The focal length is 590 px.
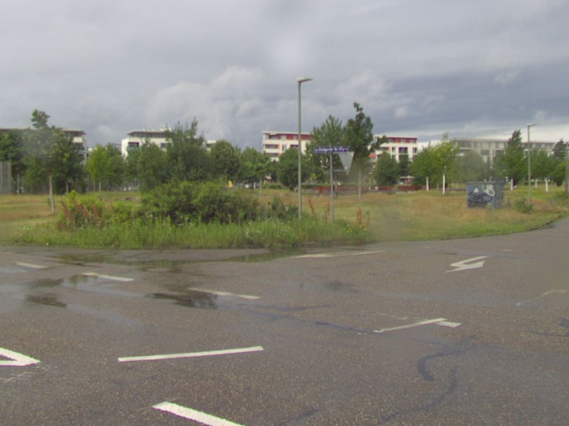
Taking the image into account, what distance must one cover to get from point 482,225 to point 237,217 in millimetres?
12842

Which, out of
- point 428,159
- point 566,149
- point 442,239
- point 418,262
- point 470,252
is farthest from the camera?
point 428,159

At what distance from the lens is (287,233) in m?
18.3

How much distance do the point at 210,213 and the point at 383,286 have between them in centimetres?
1009

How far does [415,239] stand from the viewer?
67.9 ft

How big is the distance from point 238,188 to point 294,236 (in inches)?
120

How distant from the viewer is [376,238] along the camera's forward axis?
62.7 ft

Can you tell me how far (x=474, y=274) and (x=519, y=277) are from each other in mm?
805

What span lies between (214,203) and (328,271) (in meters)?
8.22

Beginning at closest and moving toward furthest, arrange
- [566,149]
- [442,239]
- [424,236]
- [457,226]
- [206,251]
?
[206,251], [442,239], [424,236], [457,226], [566,149]

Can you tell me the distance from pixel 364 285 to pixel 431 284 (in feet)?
3.64

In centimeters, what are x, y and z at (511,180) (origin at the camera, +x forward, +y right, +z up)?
(7908, 2959, 427)

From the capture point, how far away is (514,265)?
41.3 feet

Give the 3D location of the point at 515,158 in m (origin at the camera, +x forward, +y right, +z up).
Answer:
(78.61, 30.04, 7.07)

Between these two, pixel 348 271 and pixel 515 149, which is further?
pixel 515 149

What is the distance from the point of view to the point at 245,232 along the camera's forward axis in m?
18.1

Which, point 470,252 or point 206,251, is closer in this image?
point 470,252

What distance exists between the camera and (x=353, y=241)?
61.4 ft

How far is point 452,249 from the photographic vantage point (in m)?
16.9

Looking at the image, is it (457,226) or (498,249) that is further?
(457,226)

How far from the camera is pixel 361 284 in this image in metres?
10.2

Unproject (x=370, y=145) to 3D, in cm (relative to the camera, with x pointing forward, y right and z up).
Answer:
(3844, 554, 428)

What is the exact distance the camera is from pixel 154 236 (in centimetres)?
1770
